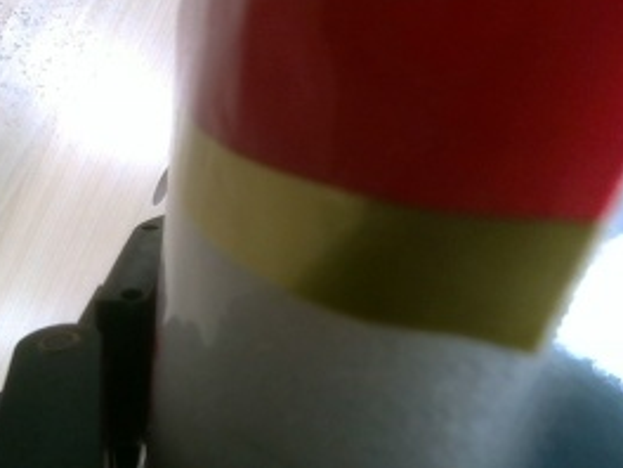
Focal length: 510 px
Is it the case that the surface at column 62, row 431 is closer to the camera than the surface at column 159, row 31?
Answer:
Yep.
Please report the distance between the lens and the surface at column 24, row 109.
Answer:
0.222 m.
Is the surface at column 3, row 100 nearer the camera than the surface at column 86, row 195 is?
Answer:
Yep.
